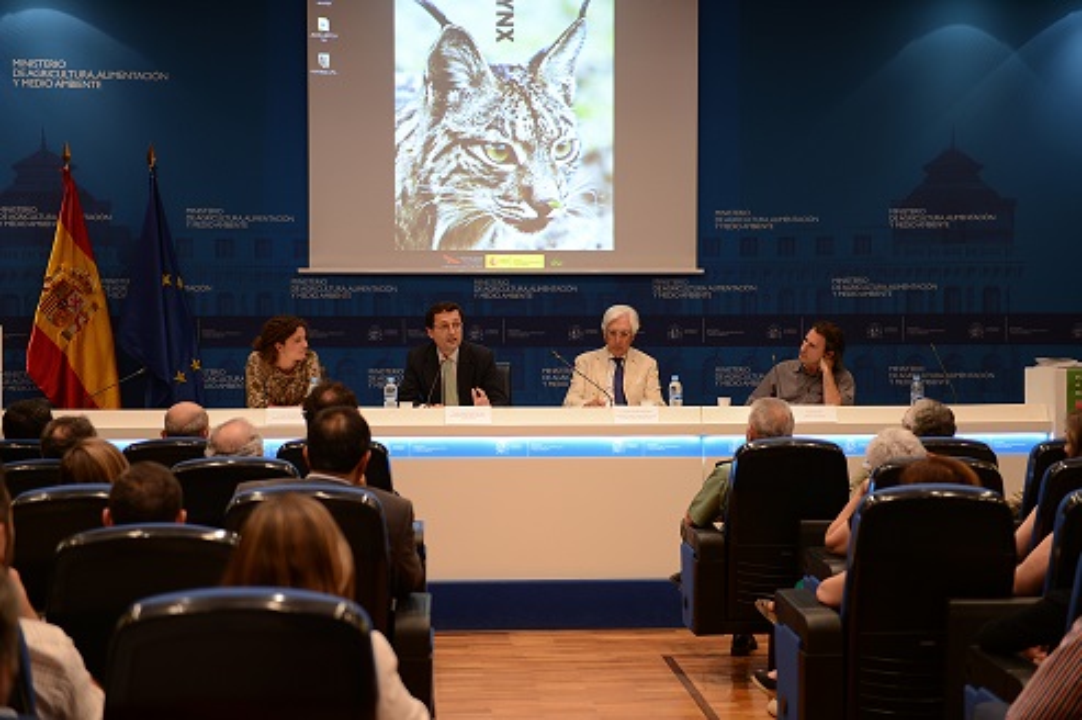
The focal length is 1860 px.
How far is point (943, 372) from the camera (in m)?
8.55
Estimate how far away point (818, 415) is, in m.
8.25
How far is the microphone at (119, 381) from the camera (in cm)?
850.0
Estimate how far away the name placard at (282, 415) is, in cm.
820.0
